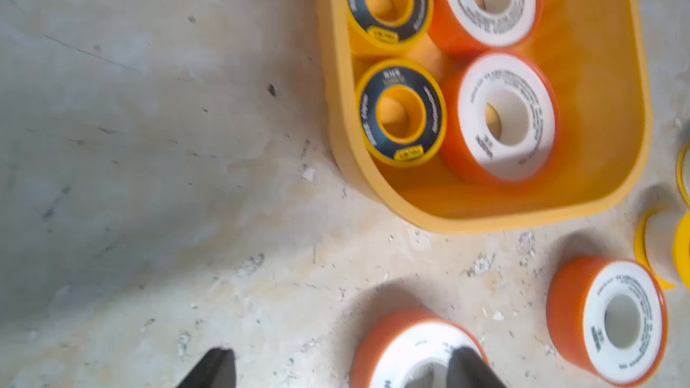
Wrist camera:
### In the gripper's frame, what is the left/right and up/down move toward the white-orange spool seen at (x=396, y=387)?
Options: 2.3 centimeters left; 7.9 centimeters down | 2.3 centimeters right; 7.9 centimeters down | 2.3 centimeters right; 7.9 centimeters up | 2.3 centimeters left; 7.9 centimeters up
2.3 centimeters right; 7.9 centimeters down

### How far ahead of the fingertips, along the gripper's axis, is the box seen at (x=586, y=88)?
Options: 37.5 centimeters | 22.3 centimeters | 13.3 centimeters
13.3 centimeters

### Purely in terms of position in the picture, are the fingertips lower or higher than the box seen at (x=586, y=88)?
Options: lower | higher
lower

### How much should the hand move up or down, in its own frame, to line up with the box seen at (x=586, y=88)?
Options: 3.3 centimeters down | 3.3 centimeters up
3.3 centimeters up

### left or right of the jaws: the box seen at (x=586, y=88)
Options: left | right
right

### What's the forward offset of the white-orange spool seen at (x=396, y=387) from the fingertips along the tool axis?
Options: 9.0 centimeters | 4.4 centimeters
4.4 centimeters

